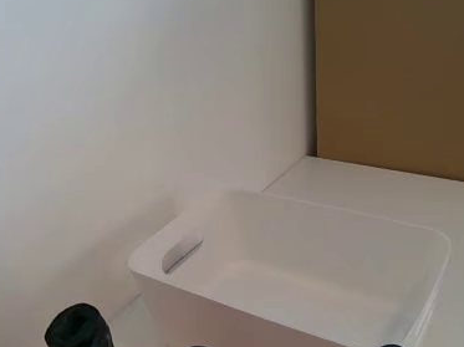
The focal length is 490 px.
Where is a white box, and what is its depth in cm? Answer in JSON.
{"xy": [270, 280], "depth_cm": 64.1}
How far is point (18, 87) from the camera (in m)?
0.446
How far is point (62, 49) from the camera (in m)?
0.477
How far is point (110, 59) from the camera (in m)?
0.528
